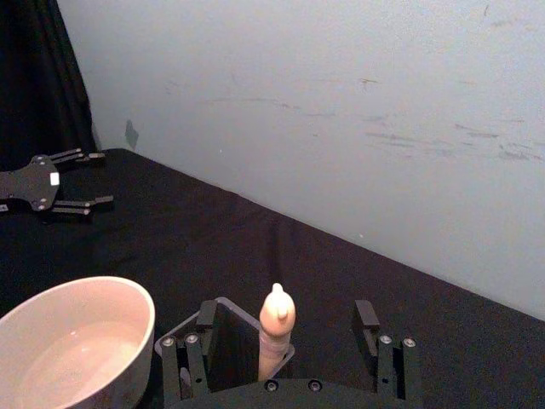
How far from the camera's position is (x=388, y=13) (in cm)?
33.9

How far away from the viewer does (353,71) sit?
1.267ft

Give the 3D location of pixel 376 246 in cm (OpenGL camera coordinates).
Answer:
(14.5, -5.7, -46.0)

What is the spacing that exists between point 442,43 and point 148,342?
0.371 meters

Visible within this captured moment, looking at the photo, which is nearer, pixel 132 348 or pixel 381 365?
pixel 381 365

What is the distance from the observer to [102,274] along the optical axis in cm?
42.8

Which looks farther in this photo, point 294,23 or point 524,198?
point 294,23

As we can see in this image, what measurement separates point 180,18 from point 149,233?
13.87 inches

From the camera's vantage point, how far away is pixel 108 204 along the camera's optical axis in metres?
0.371

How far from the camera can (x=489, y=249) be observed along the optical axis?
0.362 m

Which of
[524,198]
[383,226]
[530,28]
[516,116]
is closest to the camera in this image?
[530,28]

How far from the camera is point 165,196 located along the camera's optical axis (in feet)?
2.027

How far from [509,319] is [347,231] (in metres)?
0.211

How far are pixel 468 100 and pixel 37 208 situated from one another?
1.451ft

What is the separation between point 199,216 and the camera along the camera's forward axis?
54.7cm

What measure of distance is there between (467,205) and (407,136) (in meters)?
0.098

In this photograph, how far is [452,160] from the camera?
0.352 metres

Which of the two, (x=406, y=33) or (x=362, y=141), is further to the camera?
(x=362, y=141)

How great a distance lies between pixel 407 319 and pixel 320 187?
0.693ft

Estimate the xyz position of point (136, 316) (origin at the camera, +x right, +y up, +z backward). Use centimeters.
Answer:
(-12.2, -10.2, -30.4)

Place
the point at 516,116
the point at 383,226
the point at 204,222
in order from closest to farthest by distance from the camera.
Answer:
the point at 516,116 < the point at 383,226 < the point at 204,222

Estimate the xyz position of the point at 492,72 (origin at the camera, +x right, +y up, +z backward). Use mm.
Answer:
(201, 120, -301)

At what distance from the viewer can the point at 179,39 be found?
56.8cm
